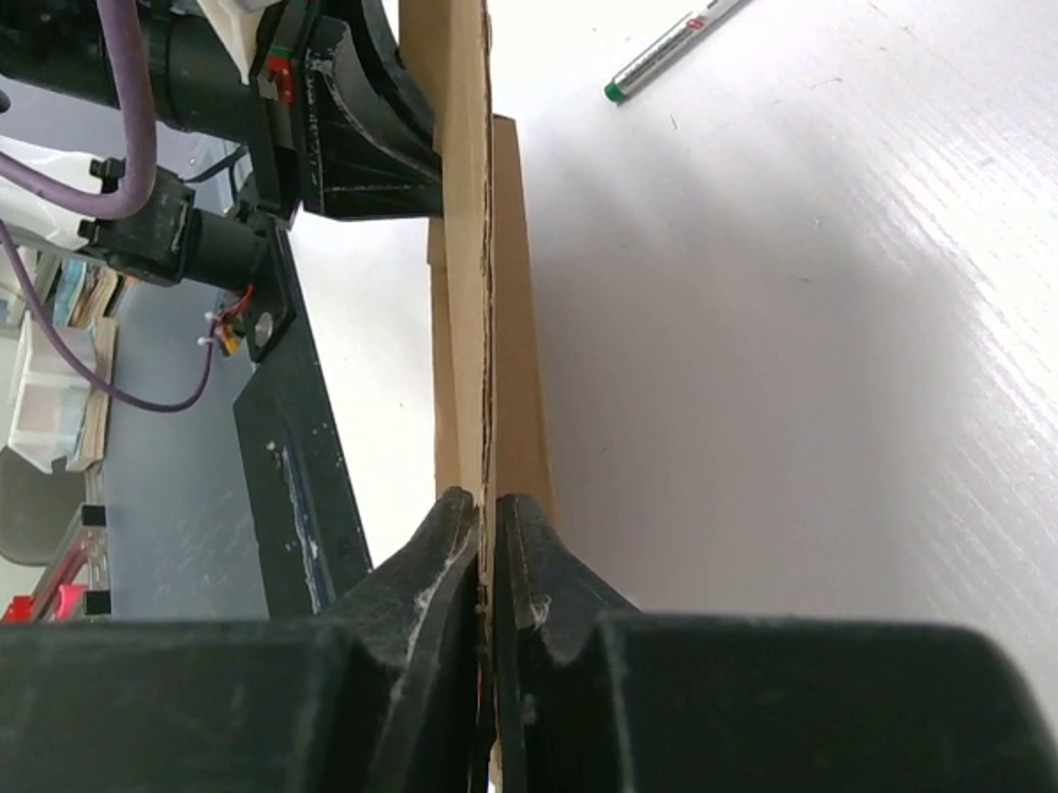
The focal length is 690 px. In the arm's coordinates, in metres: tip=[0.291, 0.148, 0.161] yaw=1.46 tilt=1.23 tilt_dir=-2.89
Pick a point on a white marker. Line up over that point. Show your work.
White marker: pixel (695, 25)
Spot straight below the gripper: (789, 530)
Gap right in the picture ~ -0.021 m
Gap up in the picture ~ 0.226 m
Picture right, in the arm's axes = (cos(yaw), sin(yaw)) = (cos(1.46), sin(1.46)) = (0.111, 0.994)
Picture up, in the arm's axes = (-sin(yaw), cos(yaw)) = (-0.994, 0.111)
Move = gap right * picture right + gap up * picture up = -0.021 * (0.111, 0.994) + 0.226 * (-0.994, 0.111) = (-0.227, 0.004) m
Target = tip + move = (0.291, 0.148) + (-0.227, 0.004) = (0.064, 0.152) m
Length of the move = sqrt((-0.227)**2 + 0.004**2) = 0.227 m
Already lined up (within 0.02 m)? 0.227 >= 0.02, so no
